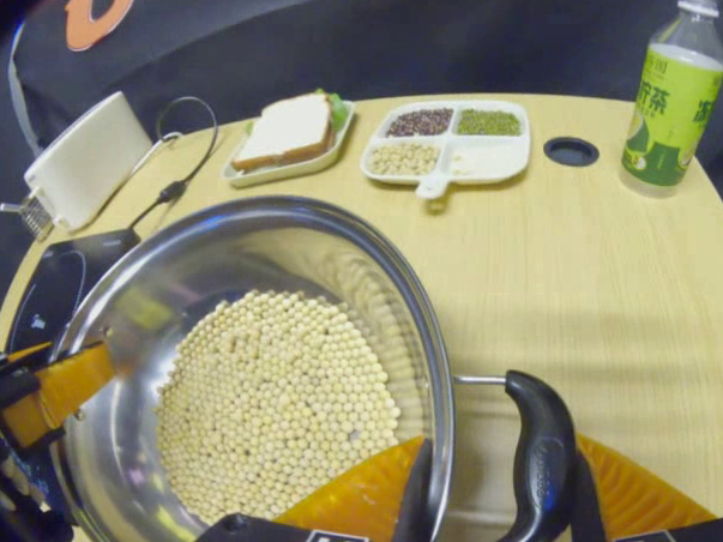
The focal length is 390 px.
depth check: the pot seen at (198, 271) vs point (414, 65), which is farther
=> I'd go with point (414, 65).
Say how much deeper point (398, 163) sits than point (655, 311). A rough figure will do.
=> Point (398, 163) is farther by 15 centimetres.
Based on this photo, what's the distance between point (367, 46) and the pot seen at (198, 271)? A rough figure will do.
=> My estimate is 49 centimetres.
